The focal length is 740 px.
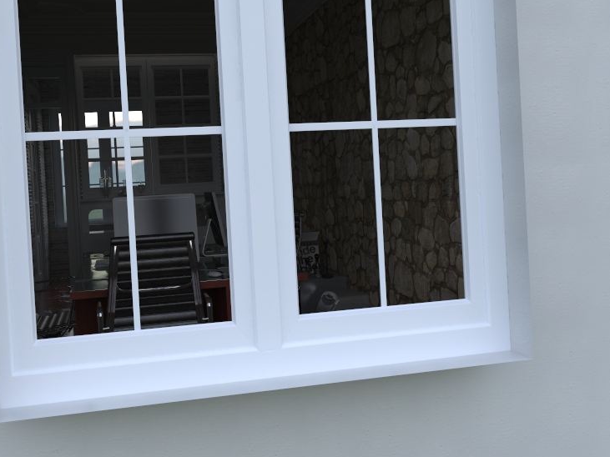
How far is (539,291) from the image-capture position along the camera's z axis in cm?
251

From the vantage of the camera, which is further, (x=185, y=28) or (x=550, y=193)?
(x=185, y=28)

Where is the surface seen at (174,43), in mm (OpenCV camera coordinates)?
(-1347, -1911, 7537)

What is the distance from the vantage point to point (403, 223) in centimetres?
491

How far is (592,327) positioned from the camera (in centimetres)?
256

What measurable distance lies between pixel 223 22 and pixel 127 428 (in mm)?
1212

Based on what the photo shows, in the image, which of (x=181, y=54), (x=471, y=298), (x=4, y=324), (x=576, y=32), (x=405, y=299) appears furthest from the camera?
(x=181, y=54)

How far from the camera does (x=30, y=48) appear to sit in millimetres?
7183

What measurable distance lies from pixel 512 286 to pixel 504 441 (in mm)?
565

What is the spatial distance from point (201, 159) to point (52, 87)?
5.61 feet

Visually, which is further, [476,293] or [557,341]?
[557,341]

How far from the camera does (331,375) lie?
2136mm

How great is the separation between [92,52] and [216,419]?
5915 mm

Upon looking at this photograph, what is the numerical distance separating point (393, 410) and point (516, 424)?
1.44 feet

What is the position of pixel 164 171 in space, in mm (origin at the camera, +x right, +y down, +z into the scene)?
(-1513, -617, 7919)

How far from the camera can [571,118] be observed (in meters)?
2.51

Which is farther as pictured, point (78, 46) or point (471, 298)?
point (78, 46)

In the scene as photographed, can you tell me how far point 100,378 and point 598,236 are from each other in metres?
1.69

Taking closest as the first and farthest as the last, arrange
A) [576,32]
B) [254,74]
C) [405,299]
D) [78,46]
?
[254,74]
[576,32]
[405,299]
[78,46]

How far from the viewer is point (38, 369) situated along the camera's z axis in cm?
199

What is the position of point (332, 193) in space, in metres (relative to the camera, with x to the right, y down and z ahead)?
(0.24, -0.30, 6.39)

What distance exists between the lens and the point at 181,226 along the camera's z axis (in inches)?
173

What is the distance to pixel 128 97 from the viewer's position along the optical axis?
7.79 m
